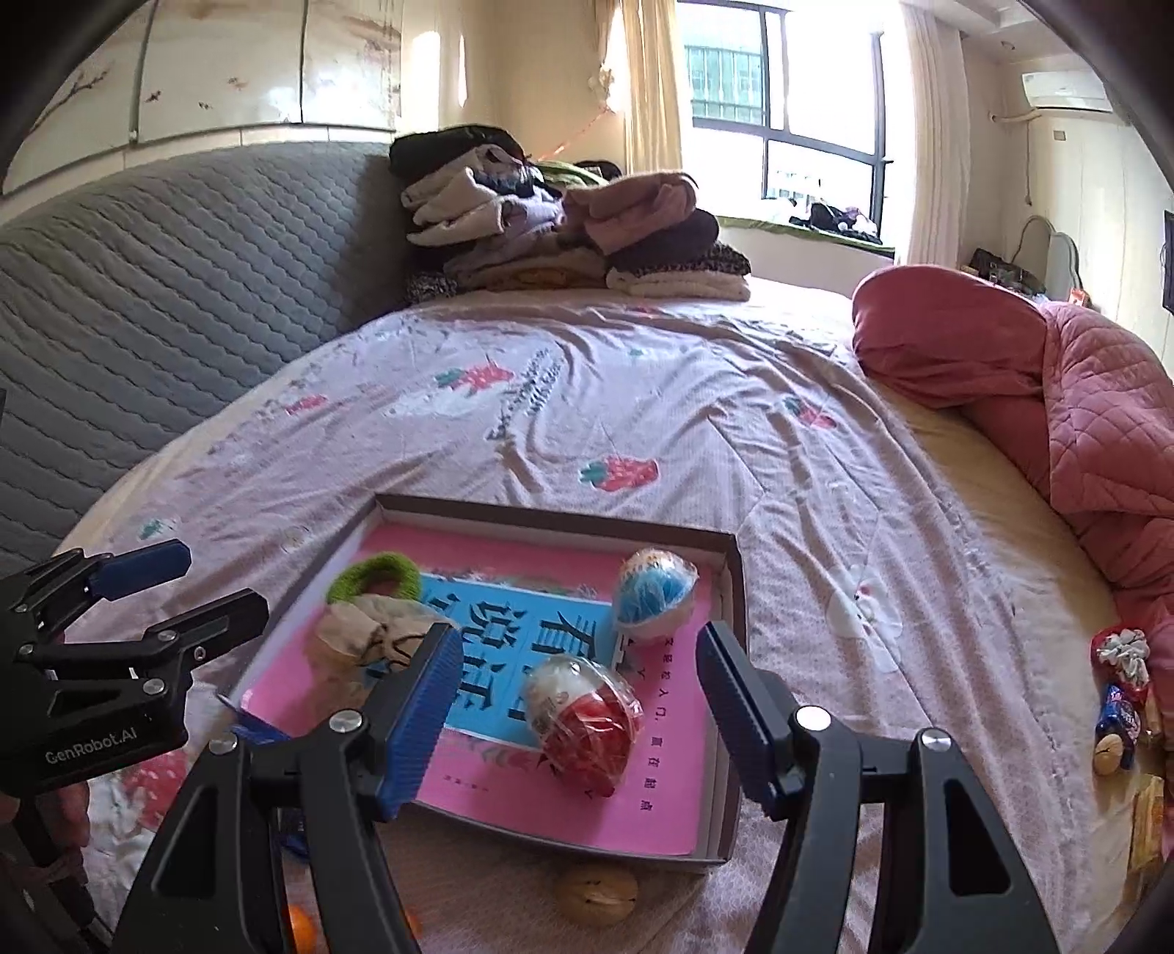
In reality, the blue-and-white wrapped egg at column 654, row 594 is 4.5 cm wide.
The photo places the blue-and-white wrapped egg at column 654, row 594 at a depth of 23.7 cm.
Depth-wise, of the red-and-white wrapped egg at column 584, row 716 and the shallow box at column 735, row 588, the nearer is the red-and-white wrapped egg.
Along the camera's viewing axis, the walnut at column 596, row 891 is 14.0 cm out.
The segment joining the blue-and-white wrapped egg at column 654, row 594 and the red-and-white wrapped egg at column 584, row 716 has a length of 7.9 cm.
